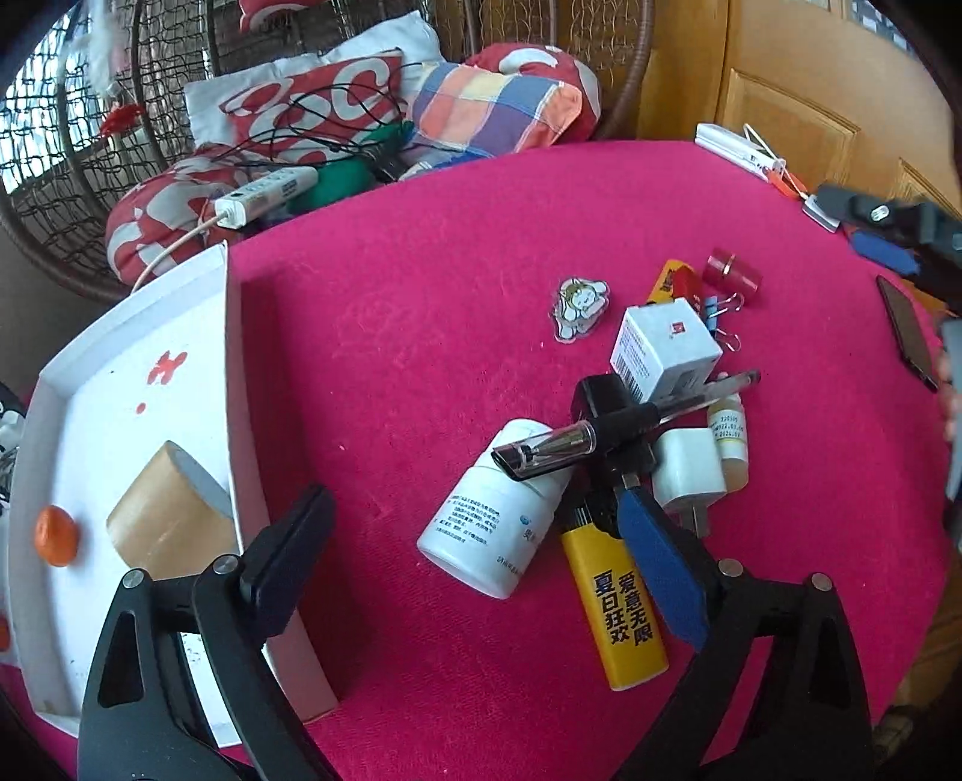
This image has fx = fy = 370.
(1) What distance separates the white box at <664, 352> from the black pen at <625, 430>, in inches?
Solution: Somewhere around 1.3 in.
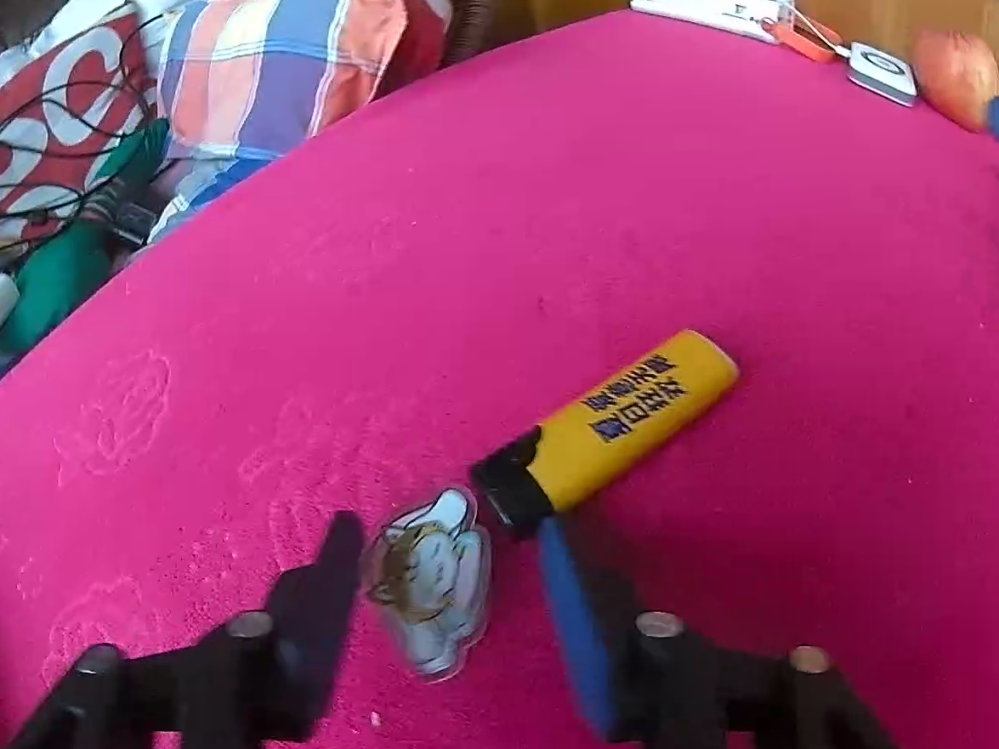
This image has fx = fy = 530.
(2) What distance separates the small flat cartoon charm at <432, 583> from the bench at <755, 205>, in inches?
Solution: Somewhere around 7.8 in.
